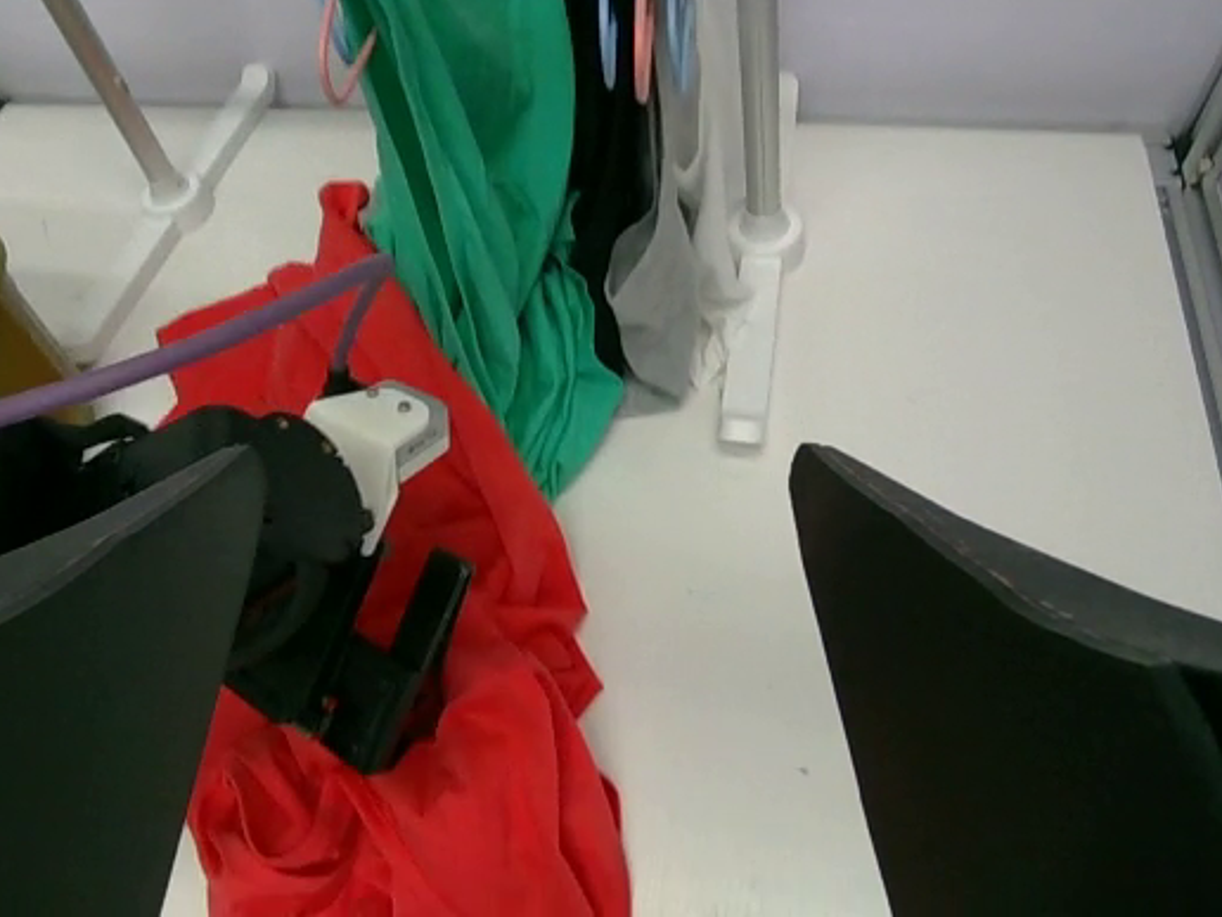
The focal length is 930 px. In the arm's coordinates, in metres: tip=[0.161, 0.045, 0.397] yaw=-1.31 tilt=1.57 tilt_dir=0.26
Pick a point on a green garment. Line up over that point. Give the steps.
Green garment: at (505, 318)
Going straight down, the gripper lands at: (651, 900)
Gap right in the picture ≈ -0.056 m
Gap up in the picture ≈ 0.286 m
Picture right, in the arm's axes = (cos(yaw), sin(yaw)) = (cos(-1.31), sin(-1.31)) = (0.258, -0.966)
Picture up, in the arm's axes = (-sin(yaw), cos(yaw)) = (0.966, 0.258)
Move = gap right × picture right + gap up × picture up = -0.056 × (0.258, -0.966) + 0.286 × (0.966, 0.258) = (0.262, 0.128) m
Target = tip + move = (0.161, 0.045) + (0.262, 0.128) = (0.423, 0.173) m
Distance to move = √(0.262² + 0.128²) = 0.292 m
Lined up before moving (within 0.02 m)? 0.292 ≥ 0.02, so no
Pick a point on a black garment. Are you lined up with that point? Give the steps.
Black garment: at (609, 181)
Going straight down, the gripper lands at: (651, 900)
Gap right in the picture ≈ 0.014 m (as if seen from straight overhead; perspective puts the point's pixel left of the landing spot)
Gap up in the picture ≈ 0.309 m
Picture right, in the arm's axes = (cos(yaw), sin(yaw)) = (cos(-1.31), sin(-1.31)) = (0.258, -0.966)
Picture up, in the arm's axes = (-sin(yaw), cos(yaw)) = (0.966, 0.258)
Move = gap right × picture right + gap up × picture up = 0.014 × (0.258, -0.966) + 0.309 × (0.966, 0.258) = (0.302, 0.066) m
Target = tip + move = (0.161, 0.045) + (0.302, 0.066) = (0.463, 0.111) m
Distance to move = √(0.302² + 0.066²) = 0.309 m
Lined up (within 0.02 m)? 0.309 ≥ 0.02, so no
